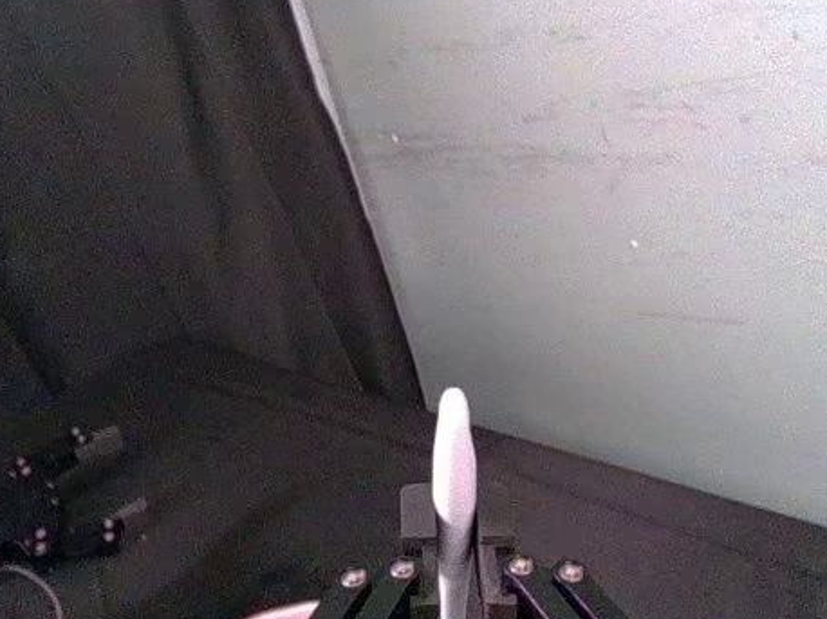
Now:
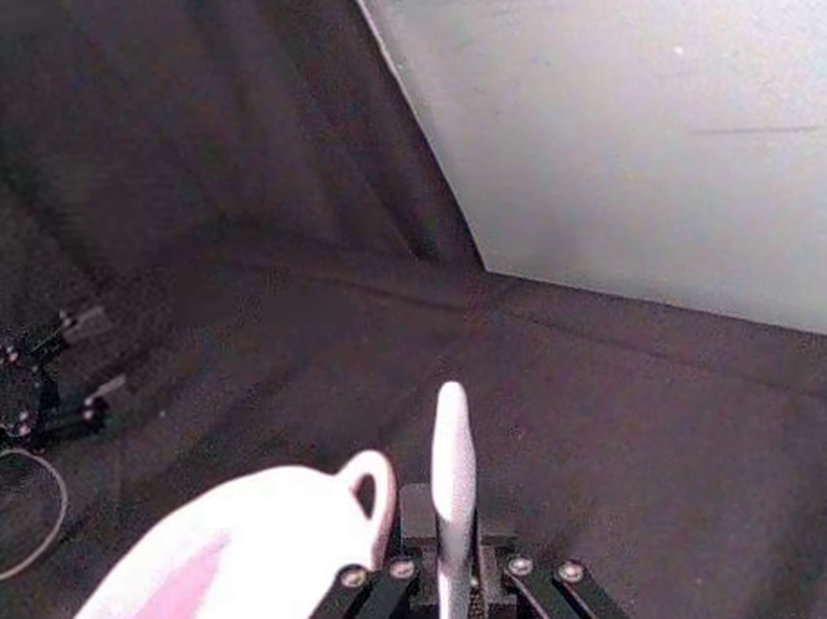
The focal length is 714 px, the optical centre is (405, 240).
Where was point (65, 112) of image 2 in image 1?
[55, 218]
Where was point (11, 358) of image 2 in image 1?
[24, 471]
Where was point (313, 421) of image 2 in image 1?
[310, 556]
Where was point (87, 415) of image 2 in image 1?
[108, 538]
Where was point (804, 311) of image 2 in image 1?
[718, 479]
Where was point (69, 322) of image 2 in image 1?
[83, 439]
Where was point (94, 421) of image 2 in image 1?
[112, 544]
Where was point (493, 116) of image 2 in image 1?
[457, 272]
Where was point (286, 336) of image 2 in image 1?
[272, 467]
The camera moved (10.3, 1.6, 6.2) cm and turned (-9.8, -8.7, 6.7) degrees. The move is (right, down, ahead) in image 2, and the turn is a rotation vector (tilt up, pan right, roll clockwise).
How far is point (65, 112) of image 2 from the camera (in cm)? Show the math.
Match in image 1: (55, 218)
Lens distortion: small
With the camera's turn undone = (55, 218) rotated by (9.8, 8.7, -6.7) degrees = (170, 132)
Shift in x = 170 - 65 = 105 px
Pixels from centre = 170 - 405 = -235 px
Depth = (focal length · move right - pixels from centre · move ahead) / shift = (714 · 10.3 - (-235) · 6.2) / 105 = (7354.2 - (-1457)) / 105 = 8811.2 / 105 = 83.9 cm
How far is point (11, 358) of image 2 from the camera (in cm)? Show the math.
Match in image 1: (24, 471)
Lens distortion: small
With the camera's turn undone = (24, 471) rotated by (9.8, 8.7, -6.7) degrees = (185, 364)
Shift in x = 185 - 11 = 174 px
Pixels from centre = 185 - 405 = -220 px
Depth = (focal length · move right - pixels from centre · move ahead) / shift = (714 · 10.3 - (-220) · 6.2) / 174 = (7354.2 - (-1364)) / 174 = 8718.2 / 174 = 50.1 cm
